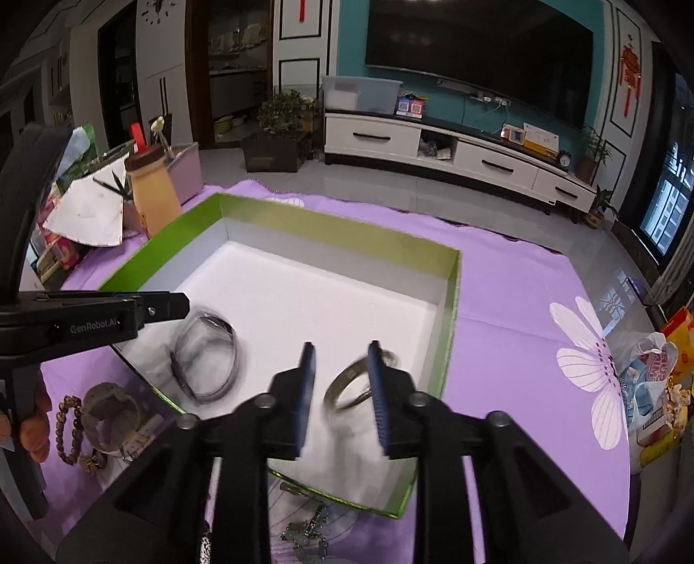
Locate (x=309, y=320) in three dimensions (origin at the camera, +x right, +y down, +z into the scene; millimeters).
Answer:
(-31, 36, 245)

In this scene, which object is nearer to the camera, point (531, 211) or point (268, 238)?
point (268, 238)

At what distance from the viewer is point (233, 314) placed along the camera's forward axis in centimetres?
24.5

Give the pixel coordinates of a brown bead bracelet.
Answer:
[69,430]

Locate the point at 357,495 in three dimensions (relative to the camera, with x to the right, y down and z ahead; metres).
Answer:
(0.010, 0.144, 0.138)

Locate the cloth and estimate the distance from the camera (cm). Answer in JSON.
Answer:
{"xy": [520, 347], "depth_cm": 22.8}

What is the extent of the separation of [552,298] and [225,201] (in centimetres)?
43.9

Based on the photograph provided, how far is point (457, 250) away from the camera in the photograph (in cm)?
21.4

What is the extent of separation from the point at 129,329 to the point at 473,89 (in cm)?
208.0

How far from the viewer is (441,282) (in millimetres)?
242

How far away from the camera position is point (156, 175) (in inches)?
10.76

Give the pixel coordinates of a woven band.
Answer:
[110,417]

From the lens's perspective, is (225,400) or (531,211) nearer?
(225,400)

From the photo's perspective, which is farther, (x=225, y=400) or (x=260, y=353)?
(x=260, y=353)

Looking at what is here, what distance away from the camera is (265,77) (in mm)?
2806

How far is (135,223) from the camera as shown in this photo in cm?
33.0

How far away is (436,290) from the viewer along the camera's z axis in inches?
9.88

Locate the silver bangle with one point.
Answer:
[353, 386]

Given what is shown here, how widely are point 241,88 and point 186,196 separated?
3.230m

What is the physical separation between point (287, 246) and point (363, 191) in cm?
125.2

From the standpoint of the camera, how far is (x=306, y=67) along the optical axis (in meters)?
1.453
